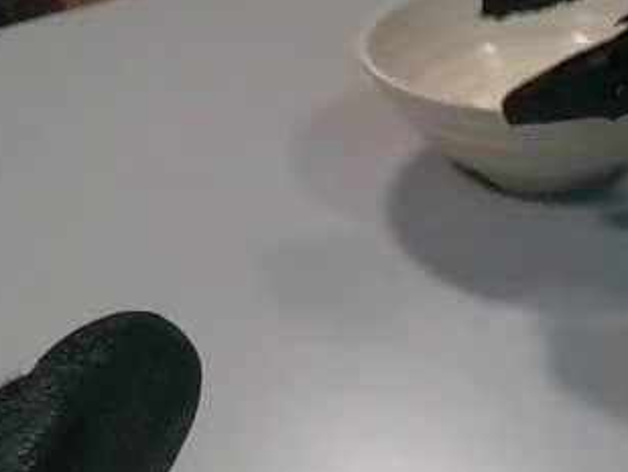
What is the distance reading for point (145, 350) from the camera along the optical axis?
91 mm

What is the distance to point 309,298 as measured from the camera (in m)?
0.322

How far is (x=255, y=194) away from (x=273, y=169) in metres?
0.019

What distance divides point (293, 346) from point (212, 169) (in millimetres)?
134

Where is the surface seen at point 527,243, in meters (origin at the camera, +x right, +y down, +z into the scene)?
(0.084, 0.003, 0.321)

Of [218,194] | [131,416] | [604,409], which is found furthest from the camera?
[218,194]

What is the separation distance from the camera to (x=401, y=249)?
336mm

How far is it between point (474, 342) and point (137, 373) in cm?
21.6

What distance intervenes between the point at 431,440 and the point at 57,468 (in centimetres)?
20.1

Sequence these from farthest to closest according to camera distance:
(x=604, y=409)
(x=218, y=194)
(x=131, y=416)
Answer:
(x=218, y=194) > (x=604, y=409) > (x=131, y=416)

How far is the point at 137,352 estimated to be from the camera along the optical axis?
0.089 m

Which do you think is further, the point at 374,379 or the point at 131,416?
the point at 374,379

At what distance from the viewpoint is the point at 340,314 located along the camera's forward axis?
311 millimetres

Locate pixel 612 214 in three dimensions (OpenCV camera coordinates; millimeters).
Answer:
(119, -8, 324)

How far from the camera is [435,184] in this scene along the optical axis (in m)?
0.364

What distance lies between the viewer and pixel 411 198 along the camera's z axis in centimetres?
36.0

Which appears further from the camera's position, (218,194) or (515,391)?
(218,194)

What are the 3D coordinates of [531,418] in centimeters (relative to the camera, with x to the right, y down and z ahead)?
(6.9, 5.8, 25.7)

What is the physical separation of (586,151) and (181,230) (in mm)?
175

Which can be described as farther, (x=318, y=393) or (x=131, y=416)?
(x=318, y=393)

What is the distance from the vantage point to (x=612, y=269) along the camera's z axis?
302 mm

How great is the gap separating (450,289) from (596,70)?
0.100 m

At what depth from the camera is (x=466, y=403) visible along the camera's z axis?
0.873 feet
